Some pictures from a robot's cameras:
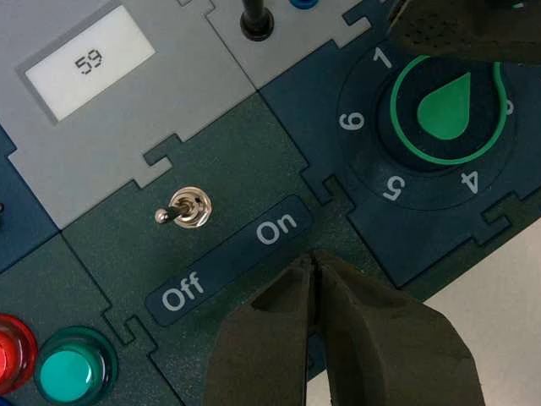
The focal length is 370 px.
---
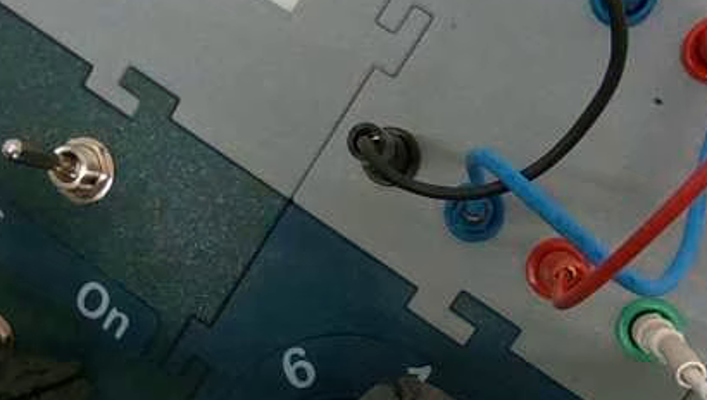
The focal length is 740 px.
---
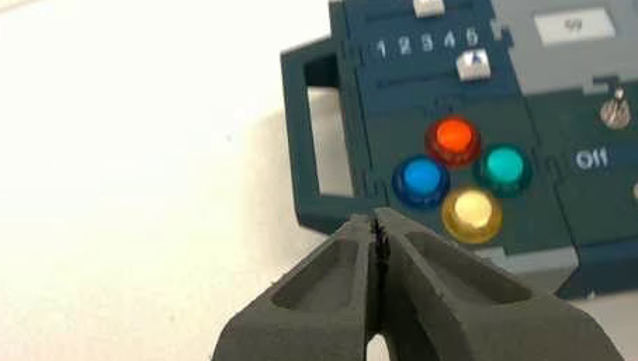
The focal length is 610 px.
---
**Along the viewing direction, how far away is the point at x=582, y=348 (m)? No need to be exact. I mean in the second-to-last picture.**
0.16 m

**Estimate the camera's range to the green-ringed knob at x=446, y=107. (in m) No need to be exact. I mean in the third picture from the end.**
0.13 m

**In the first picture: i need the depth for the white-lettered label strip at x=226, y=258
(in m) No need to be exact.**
0.15 m

